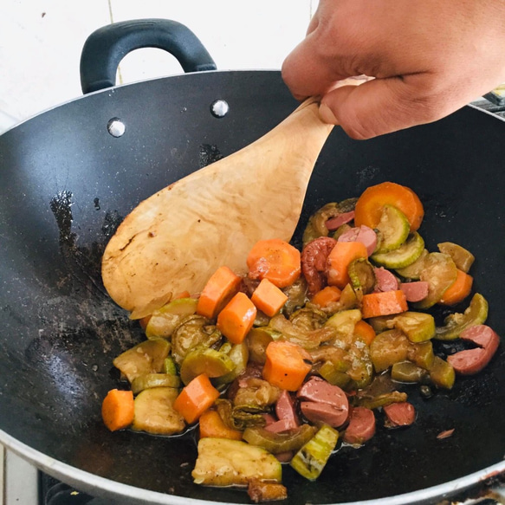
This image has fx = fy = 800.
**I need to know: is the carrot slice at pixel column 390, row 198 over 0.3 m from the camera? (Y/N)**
Y.

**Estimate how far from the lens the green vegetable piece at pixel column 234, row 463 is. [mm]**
365 mm.

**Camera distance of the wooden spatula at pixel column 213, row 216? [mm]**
454 mm.

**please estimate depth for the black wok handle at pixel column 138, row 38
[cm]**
45.1 cm.

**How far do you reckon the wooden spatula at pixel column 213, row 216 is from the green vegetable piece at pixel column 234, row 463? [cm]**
14.7 cm.

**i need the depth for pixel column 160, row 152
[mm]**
487 mm.

